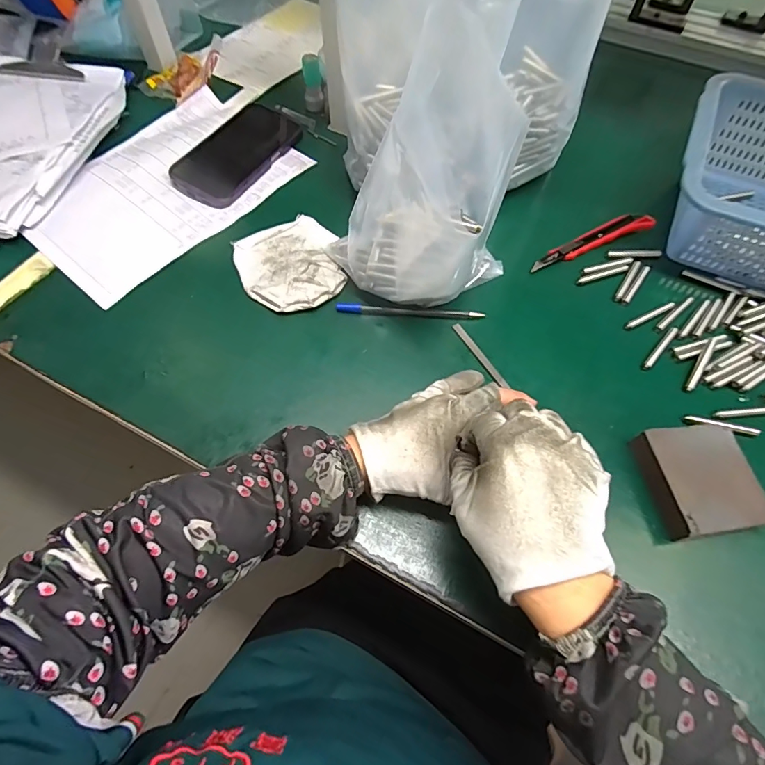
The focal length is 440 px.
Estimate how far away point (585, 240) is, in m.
0.466
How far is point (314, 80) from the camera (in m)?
0.554
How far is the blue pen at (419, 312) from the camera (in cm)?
42.6
